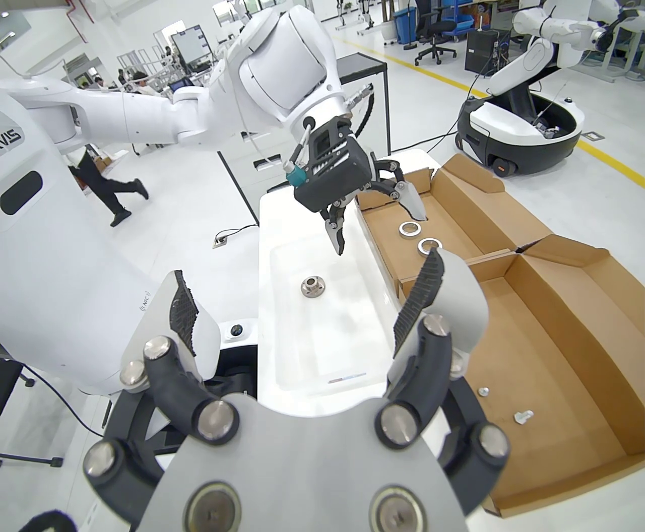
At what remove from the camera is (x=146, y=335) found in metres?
0.082

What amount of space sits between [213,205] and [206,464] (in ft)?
8.294

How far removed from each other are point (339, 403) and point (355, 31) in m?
6.680

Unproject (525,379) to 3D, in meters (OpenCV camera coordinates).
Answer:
(0.319, 0.185, 0.337)

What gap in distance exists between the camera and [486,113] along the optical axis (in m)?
1.561

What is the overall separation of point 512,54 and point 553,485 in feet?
15.286

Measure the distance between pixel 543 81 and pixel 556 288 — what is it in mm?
2154

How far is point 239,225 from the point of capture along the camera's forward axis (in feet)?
6.467

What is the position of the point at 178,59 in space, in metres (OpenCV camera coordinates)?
(-2.381, -3.489, 4.129)

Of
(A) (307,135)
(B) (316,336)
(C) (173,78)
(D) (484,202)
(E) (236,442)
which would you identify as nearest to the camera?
(E) (236,442)

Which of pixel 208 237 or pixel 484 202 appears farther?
pixel 208 237

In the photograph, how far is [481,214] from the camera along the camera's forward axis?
0.498 meters

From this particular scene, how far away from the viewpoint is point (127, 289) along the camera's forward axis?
15.74 inches

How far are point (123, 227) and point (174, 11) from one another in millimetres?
4798

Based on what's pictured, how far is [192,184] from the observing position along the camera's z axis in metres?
2.814

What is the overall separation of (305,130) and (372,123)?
88.4 centimetres

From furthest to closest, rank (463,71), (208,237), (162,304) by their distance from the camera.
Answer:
1. (463,71)
2. (208,237)
3. (162,304)

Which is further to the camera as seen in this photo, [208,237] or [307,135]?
[208,237]

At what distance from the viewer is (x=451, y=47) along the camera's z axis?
3.733m

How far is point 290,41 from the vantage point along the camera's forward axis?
24.8 centimetres

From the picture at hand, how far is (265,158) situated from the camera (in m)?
1.057

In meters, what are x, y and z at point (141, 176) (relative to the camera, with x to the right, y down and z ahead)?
(-2.562, -1.198, 3.588)

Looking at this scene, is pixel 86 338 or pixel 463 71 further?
pixel 463 71
